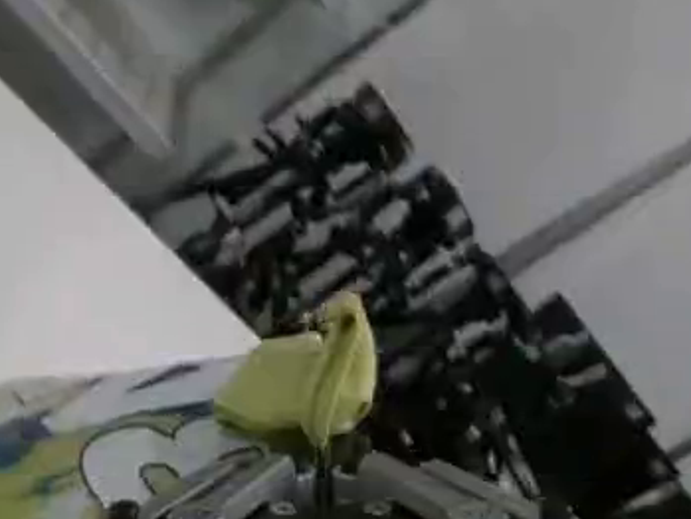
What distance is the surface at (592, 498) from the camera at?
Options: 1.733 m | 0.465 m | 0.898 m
1.733 m

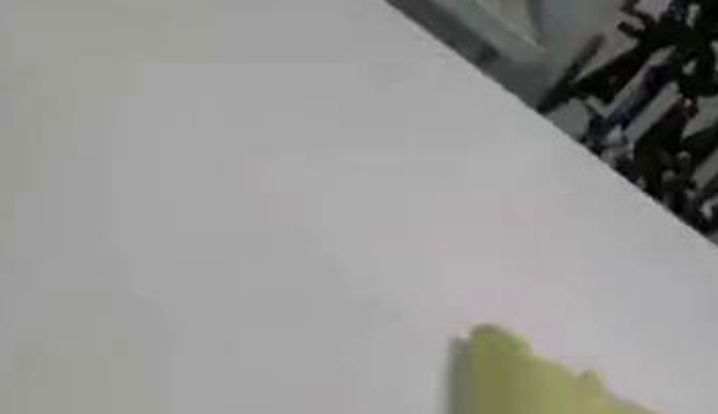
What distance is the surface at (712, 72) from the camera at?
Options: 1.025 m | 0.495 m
1.025 m

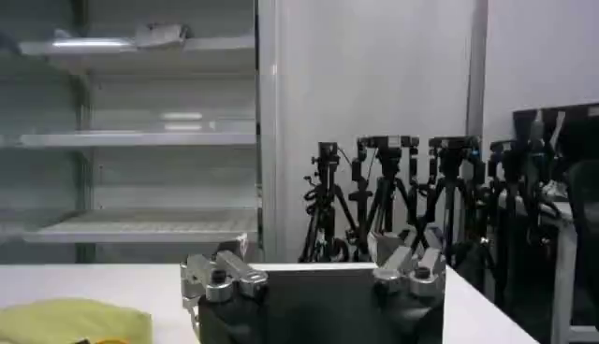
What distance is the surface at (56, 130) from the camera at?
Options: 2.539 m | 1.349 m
1.349 m

